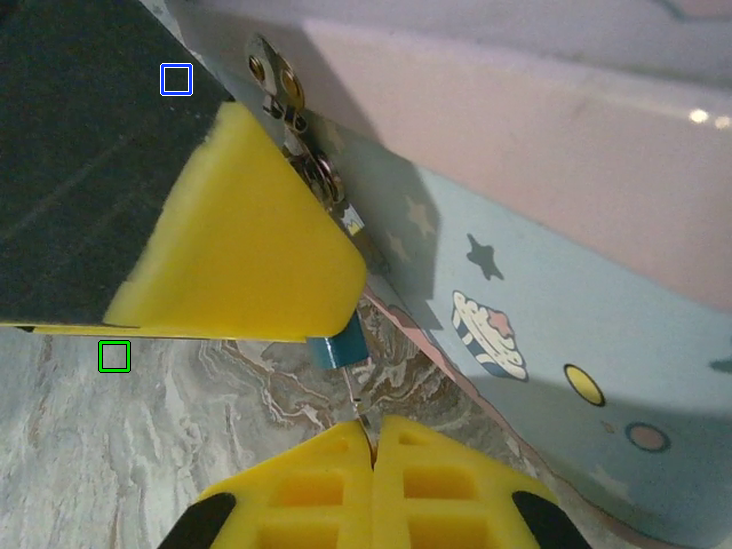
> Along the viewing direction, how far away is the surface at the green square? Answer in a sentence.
The z-distance from the camera to the surface at the green square is 221 millimeters.
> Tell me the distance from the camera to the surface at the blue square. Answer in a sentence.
The distance from the camera to the surface at the blue square is 60 millimeters.
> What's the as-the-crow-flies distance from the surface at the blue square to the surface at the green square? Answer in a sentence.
The real-world distance between the surface at the blue square and the surface at the green square is approximately 201 millimeters.
